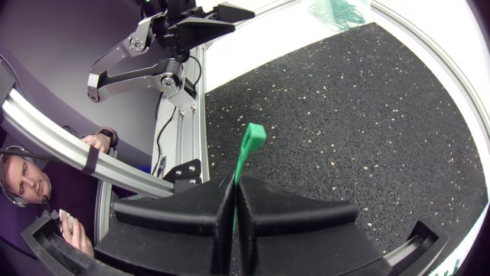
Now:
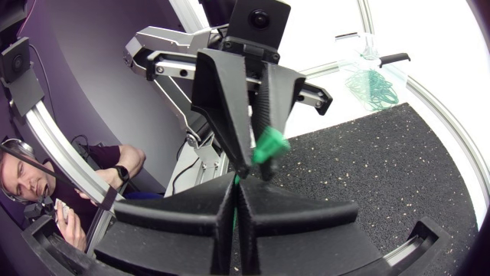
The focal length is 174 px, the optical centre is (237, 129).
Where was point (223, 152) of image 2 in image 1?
[197, 92]
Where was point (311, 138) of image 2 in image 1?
[281, 61]
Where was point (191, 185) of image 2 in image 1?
[174, 136]
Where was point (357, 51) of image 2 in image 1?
out of view
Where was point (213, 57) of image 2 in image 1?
moved
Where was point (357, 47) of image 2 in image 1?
out of view
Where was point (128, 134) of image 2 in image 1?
[106, 116]
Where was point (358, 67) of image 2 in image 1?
out of view
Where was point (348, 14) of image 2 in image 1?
out of view
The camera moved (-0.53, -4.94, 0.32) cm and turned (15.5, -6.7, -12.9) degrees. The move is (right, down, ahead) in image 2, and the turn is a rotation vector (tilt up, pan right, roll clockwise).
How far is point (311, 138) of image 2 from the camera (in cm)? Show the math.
Match in image 1: (281, 61)
Lens distortion: too large to triangulate
Depth ~ 42.7 cm
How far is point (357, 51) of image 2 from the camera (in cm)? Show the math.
Match in image 1: out of view, so can't triangulate
Depth ~ 50.1 cm
